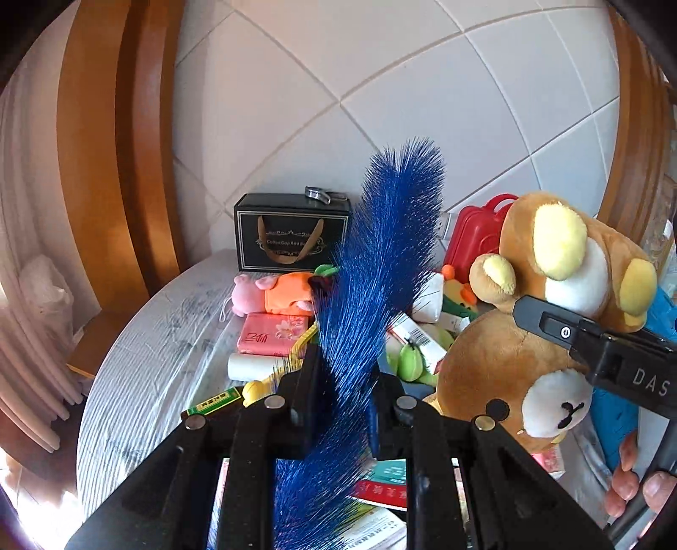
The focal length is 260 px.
So how far away from us is the spot at (309, 145) in this picture?
57.0cm
What distance is the spot at (161, 298) from the camera at?
52.1cm
What distance separates the spot at (130, 226) from the camera?
51.8cm
How much distance separates the camera from the spot at (292, 215)?
55.8cm
